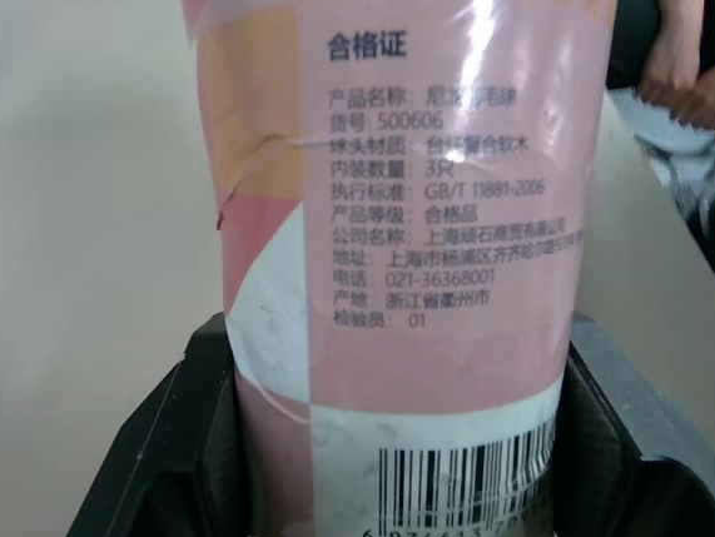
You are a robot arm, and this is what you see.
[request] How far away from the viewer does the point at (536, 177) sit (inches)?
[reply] I'd say 2.3 inches.
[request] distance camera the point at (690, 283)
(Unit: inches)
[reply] I'd estimate 7.0 inches.
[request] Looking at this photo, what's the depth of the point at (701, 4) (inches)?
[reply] I'd estimate 30.2 inches.
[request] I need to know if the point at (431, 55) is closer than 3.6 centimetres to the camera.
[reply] No.
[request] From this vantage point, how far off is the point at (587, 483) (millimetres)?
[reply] Its depth is about 63 millimetres.
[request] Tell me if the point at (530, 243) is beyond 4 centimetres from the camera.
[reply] Yes.
